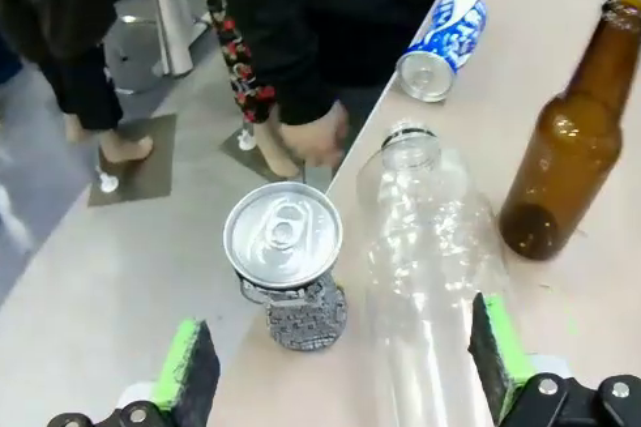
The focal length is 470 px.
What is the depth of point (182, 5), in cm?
175.8
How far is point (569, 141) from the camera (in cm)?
22.4
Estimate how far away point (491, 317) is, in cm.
12.4
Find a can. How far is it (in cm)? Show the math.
Position in the image: (282, 233)
Opposite edges: (235, 270), (333, 263)
Size in pixels = sqrt((333 - 235)^2 + (270 - 263)^2) = 98 px
Actual size: about 4.1 cm
Distance from the camera = focal length * actual size / size in pixels = 470 * 4.1 / 98 = 19.7 cm
